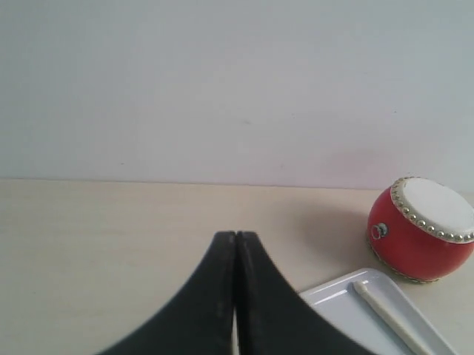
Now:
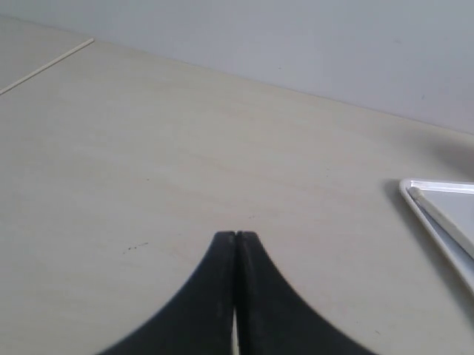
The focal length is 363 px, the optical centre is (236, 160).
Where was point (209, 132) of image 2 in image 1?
[32, 323]
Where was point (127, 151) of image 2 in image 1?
out of view
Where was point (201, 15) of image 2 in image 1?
out of view
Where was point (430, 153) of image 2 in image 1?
[294, 238]
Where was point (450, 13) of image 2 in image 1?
[287, 94]
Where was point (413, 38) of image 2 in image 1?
[256, 120]
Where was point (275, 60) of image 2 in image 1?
[111, 159]
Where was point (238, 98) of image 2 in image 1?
[71, 230]
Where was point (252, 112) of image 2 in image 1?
[93, 250]
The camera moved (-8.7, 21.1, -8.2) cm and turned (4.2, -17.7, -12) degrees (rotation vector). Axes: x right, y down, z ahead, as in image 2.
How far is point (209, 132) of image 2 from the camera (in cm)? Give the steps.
Same point in image 1: (32, 323)
Lens distortion: small
With the camera's turn undone = (32, 323) rotated by (-4.2, 17.7, 12) degrees = (129, 302)
Shift in y = 302 - 132 = 170 px
Pixels from centre = 302 - 160 = 142 px
Depth = (focal length * move down - pixels from centre * move ahead) / shift = (363 * 21.1 - 142 * (-8.2)) / 170 = (7659.3 - (-1164.4)) / 170 = 8823.7 / 170 = 51.9 cm
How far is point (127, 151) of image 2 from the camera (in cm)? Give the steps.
Same point in image 1: out of view, so can't triangulate
Depth by eye ~ 44.0 cm
